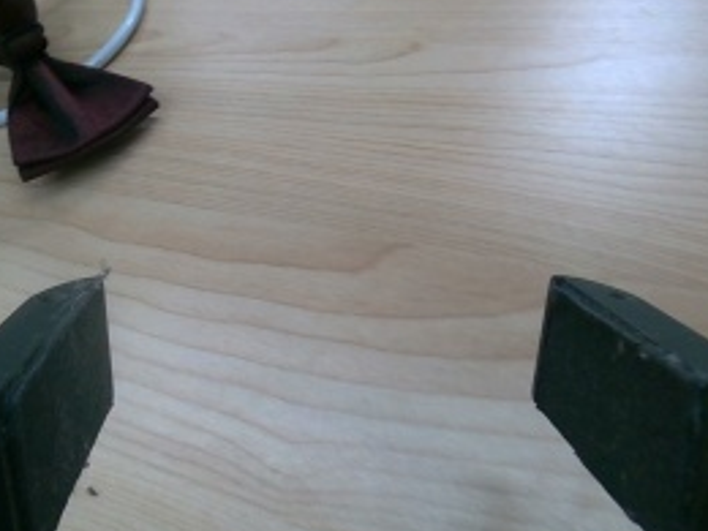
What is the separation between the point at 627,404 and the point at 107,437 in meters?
0.125

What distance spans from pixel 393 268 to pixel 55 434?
116 mm

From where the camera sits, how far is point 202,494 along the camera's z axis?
0.141 meters

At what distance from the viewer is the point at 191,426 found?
0.151 m

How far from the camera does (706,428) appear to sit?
2.78 inches

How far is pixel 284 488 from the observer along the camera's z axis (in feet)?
0.462

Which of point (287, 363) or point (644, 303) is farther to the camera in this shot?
point (287, 363)

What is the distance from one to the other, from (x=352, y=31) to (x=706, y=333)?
16.5 cm

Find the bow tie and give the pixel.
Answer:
(36, 72)

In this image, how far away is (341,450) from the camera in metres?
0.146

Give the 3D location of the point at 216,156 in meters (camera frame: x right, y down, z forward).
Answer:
(-0.050, -0.039, 0.209)

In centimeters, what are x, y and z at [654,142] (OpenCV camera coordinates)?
(9.0, -3.7, 19.3)

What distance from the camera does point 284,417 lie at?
15.1 centimetres

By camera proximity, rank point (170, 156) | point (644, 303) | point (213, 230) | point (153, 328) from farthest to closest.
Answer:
point (170, 156)
point (213, 230)
point (153, 328)
point (644, 303)

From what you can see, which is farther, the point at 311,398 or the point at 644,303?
the point at 311,398

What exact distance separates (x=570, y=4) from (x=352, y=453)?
0.620 feet

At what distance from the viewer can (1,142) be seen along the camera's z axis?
22.5 cm

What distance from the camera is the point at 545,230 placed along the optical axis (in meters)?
0.178
